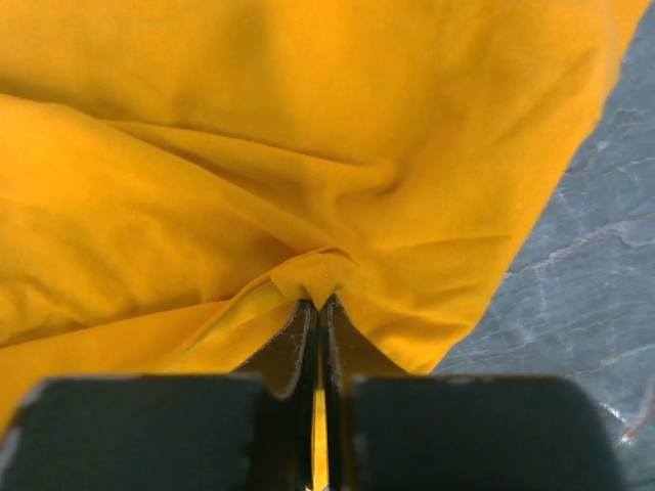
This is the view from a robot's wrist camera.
range to pixel (644, 153) (cm):
17.7
pixel (401, 113) depth (from camera) (cm):
15.4
range to pixel (417, 204) (cm):
15.4
pixel (644, 153) / pixel (417, 204) distance (cm):
11.2
pixel (632, 355) to pixel (351, 264) depth separation (cm):
4.8
pixel (433, 17) vs pixel (267, 345) nearer camera:
pixel (267, 345)
